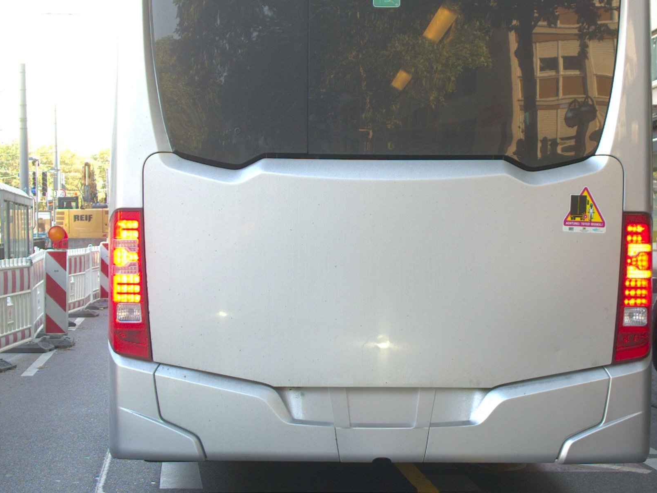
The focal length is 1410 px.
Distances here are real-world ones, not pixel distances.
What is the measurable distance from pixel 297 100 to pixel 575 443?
1967 millimetres

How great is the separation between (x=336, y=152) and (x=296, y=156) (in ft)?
0.59

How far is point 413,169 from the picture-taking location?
630 centimetres

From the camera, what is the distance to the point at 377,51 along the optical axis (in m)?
6.28

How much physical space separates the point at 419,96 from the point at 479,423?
1474mm

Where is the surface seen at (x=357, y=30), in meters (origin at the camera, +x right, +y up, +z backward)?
(0.13, 0.95, -6.26)

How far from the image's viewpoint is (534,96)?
6.33m

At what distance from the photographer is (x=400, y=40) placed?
20.6 feet

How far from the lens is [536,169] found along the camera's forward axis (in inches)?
251

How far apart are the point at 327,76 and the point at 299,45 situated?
19cm

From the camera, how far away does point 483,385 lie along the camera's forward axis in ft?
20.7

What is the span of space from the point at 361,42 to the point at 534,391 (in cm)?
174

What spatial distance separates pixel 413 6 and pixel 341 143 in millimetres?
681

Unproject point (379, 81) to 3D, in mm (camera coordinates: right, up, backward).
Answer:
(226, 731, -6265)

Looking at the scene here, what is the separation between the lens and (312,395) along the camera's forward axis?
635 centimetres

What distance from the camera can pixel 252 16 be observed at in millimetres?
6257

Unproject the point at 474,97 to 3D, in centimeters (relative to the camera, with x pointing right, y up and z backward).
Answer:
(65, 66, -628)

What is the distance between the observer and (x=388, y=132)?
6.32 metres
